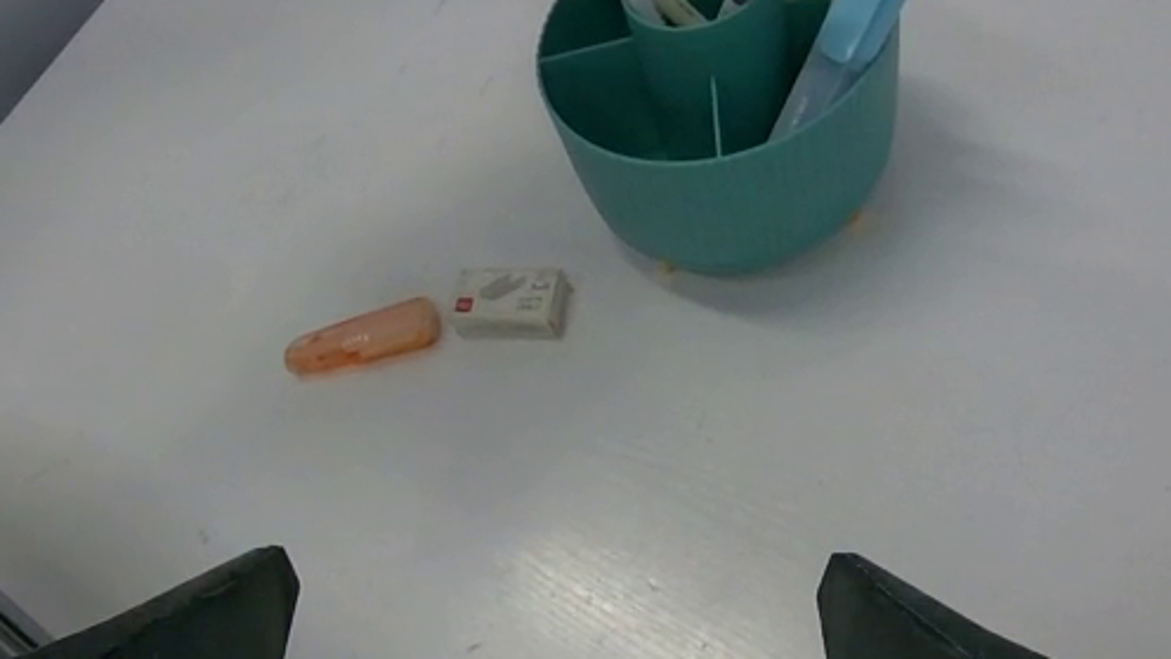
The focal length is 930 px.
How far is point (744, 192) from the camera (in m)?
0.357
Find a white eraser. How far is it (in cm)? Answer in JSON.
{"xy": [496, 303], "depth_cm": 44.8}
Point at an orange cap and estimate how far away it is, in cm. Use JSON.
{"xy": [407, 327], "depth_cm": 46.2}
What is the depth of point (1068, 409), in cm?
36.3
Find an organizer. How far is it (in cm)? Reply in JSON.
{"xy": [664, 109], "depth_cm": 39.3}
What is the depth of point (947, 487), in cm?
36.5
